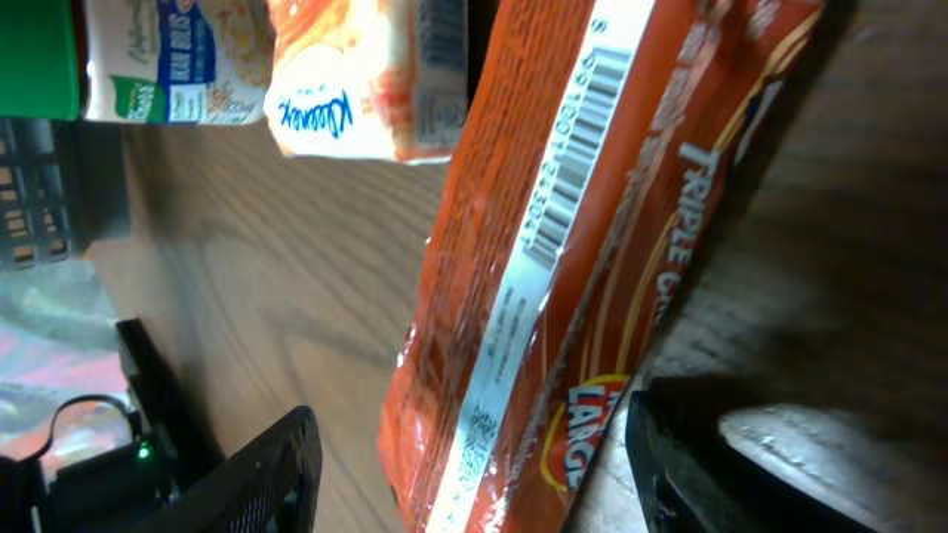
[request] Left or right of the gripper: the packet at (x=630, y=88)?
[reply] Right
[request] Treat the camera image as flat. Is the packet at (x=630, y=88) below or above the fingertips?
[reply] Above
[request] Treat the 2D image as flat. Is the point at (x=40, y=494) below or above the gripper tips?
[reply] Below
